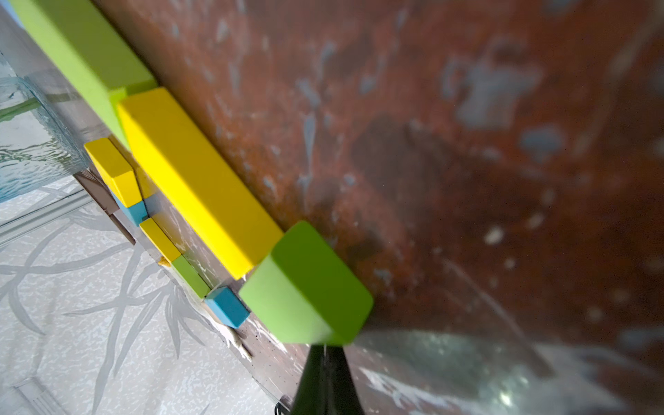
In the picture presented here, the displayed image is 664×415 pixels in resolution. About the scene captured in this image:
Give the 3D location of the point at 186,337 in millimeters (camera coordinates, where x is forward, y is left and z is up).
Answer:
(716, 423, -369)

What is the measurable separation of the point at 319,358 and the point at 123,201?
22.1 cm

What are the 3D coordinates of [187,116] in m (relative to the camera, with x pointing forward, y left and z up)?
(0.073, 0.043, 0.027)

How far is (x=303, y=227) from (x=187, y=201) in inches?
1.56

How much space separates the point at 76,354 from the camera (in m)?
0.595

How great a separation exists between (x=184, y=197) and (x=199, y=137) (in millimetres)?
18

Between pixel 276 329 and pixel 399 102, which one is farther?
pixel 276 329

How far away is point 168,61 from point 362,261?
75mm

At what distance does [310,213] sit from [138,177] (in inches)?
7.44

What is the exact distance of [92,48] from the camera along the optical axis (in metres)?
0.068

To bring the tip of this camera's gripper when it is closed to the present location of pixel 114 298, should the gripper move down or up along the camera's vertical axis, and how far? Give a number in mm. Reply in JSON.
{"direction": "down", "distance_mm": 187}

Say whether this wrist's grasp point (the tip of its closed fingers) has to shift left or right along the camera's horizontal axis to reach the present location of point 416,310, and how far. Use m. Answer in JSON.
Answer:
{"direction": "right", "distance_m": 0.022}

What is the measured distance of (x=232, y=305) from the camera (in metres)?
0.188

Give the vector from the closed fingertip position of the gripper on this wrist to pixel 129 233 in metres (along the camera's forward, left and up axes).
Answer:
(0.399, 0.413, 0.001)

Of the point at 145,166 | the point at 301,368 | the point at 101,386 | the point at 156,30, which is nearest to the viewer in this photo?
the point at 156,30

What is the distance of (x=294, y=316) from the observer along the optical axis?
68mm

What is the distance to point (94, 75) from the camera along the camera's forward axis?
66 mm

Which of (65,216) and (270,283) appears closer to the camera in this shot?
(270,283)

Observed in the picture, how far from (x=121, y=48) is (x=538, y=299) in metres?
0.118

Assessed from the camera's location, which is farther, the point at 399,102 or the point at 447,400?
the point at 447,400

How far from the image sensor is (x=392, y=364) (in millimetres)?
81

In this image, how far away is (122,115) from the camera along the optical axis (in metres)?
0.069

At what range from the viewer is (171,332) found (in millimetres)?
701

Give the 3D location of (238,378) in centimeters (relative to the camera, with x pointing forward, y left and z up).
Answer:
(75.4, 27.8, -51.2)

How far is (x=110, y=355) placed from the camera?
2.052 ft

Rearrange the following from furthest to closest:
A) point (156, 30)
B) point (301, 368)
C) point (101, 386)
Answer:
point (101, 386)
point (301, 368)
point (156, 30)

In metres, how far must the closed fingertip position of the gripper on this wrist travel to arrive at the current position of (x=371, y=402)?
0.054
